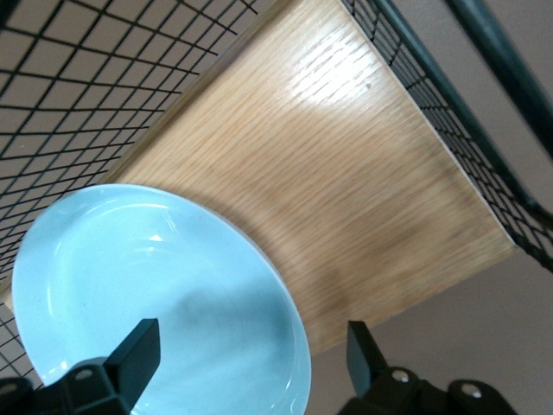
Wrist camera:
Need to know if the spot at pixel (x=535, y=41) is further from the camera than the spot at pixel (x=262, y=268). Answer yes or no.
Yes

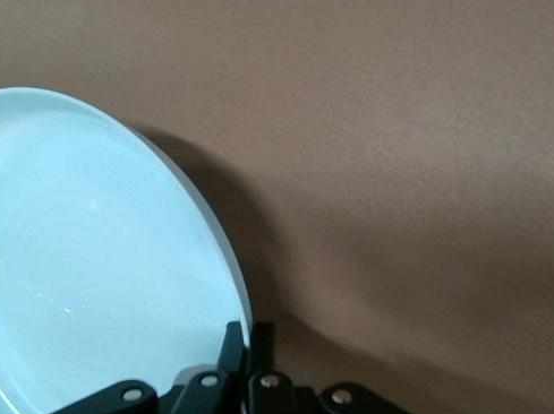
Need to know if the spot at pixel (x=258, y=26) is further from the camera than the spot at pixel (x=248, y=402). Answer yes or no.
Yes

